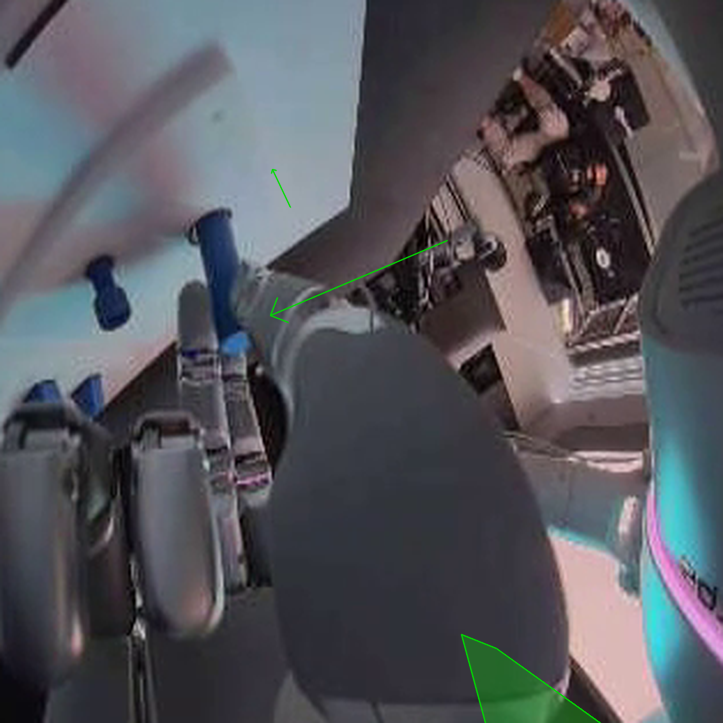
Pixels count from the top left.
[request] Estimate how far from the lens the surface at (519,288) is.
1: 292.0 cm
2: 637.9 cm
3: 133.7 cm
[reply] 1: 292.0 cm
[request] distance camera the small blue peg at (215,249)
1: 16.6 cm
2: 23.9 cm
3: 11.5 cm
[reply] 3: 11.5 cm
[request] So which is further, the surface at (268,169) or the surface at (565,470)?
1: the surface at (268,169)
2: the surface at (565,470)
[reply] 2: the surface at (565,470)
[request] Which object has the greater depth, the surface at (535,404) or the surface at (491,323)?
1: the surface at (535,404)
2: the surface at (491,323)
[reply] 1: the surface at (535,404)
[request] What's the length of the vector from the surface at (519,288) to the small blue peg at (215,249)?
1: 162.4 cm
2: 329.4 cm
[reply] 2: 329.4 cm
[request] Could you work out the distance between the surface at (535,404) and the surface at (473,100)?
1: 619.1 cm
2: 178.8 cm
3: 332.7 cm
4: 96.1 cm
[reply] 3: 332.7 cm
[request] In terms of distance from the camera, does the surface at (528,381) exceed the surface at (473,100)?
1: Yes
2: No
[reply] 1: Yes
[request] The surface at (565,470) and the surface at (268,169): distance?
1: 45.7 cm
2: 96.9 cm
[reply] 1: 45.7 cm
